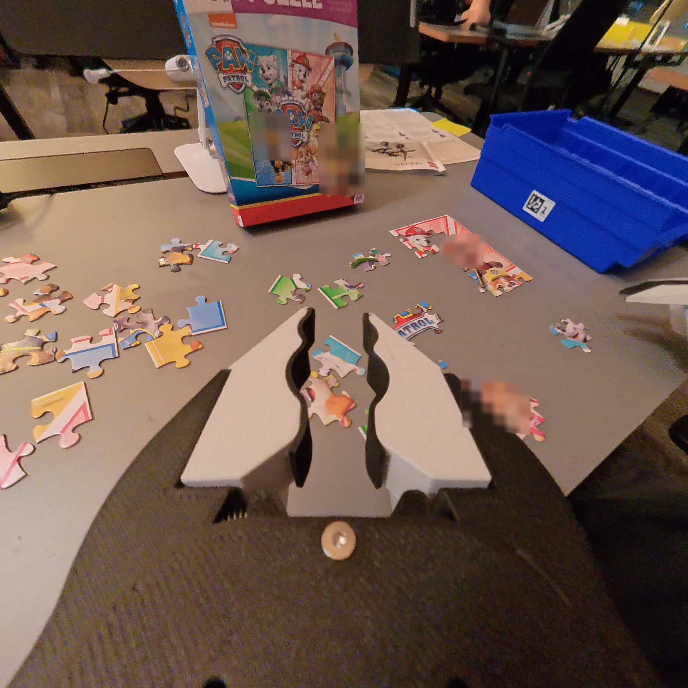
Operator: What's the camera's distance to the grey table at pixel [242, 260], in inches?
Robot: 13.5 inches
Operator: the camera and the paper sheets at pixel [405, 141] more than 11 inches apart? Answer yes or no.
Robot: Yes
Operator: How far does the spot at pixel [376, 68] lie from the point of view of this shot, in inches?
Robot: 149.5 inches
